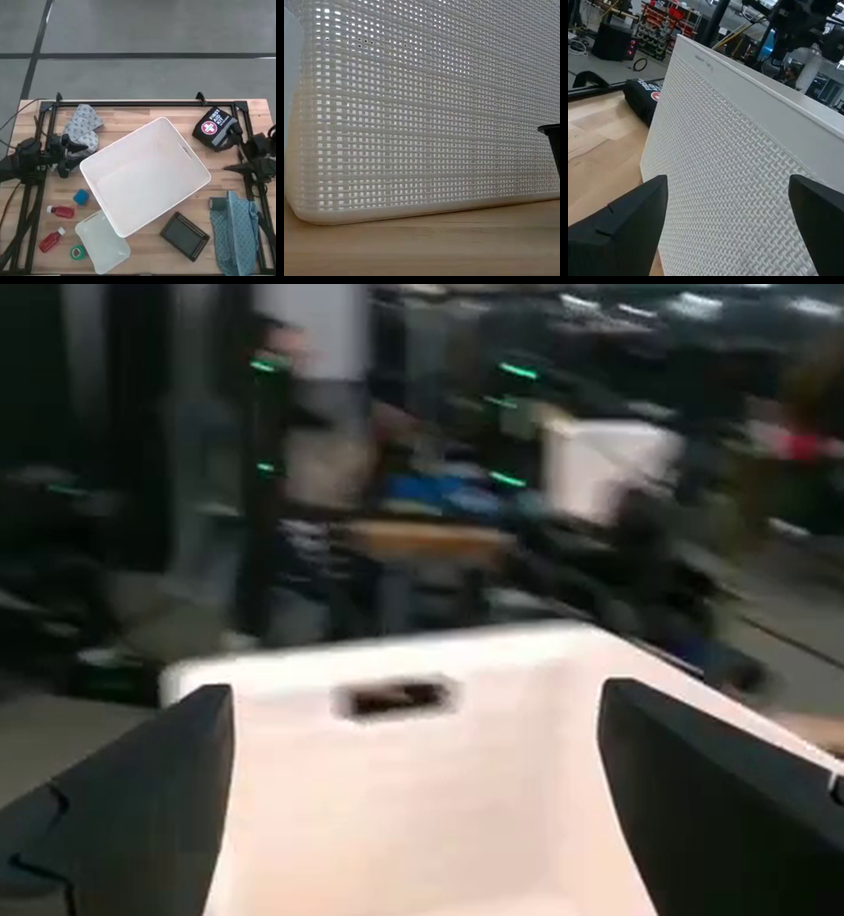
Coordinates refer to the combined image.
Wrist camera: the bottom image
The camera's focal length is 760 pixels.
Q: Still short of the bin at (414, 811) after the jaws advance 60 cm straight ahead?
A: No.
